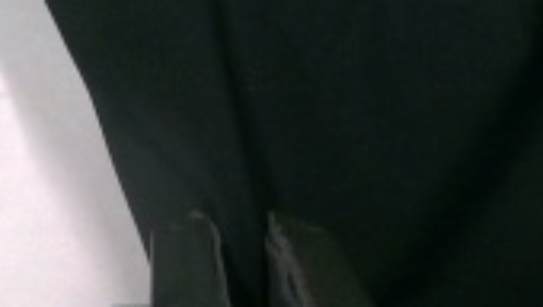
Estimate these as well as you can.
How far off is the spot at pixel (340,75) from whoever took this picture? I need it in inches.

About 4.8 inches from the camera.

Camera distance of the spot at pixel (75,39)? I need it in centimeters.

Around 12.3 centimeters.

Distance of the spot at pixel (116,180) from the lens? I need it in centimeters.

It's about 13.4 centimeters away.

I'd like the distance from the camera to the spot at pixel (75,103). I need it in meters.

The spot at pixel (75,103) sits about 0.142 meters away.

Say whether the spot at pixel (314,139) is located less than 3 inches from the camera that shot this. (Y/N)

N

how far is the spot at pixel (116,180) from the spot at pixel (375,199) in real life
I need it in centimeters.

Estimated: 5.4 centimeters.

